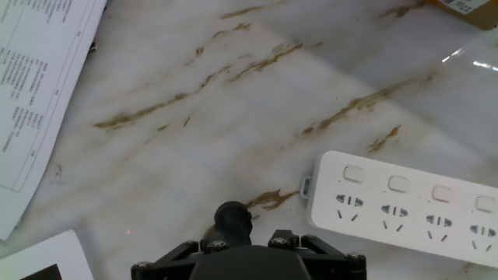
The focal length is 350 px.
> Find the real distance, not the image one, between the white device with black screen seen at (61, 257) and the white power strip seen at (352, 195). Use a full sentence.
Between the white device with black screen seen at (61, 257) and the white power strip seen at (352, 195), the distance is 272mm.
